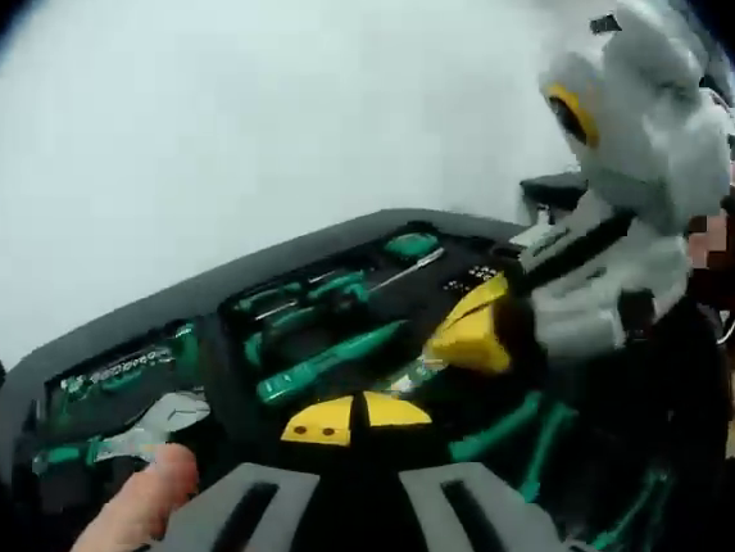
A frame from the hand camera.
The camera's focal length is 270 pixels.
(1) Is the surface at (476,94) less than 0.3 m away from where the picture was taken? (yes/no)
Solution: no
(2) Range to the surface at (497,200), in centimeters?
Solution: approx. 87.9 cm
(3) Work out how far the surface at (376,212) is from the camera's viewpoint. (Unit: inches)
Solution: approx. 22.9 in
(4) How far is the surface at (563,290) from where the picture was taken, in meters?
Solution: approx. 0.083 m
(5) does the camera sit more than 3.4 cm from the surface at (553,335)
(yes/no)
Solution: yes
